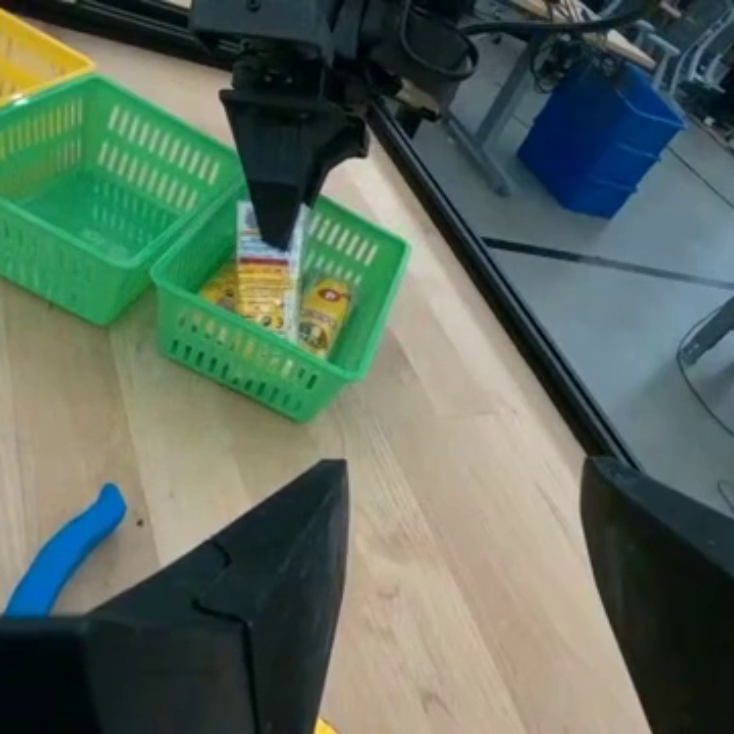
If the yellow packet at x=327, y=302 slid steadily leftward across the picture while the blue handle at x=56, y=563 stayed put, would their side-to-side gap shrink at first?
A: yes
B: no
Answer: A
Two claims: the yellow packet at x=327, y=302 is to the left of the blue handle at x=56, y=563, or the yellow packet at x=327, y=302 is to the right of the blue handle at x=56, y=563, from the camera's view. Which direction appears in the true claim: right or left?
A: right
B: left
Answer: A
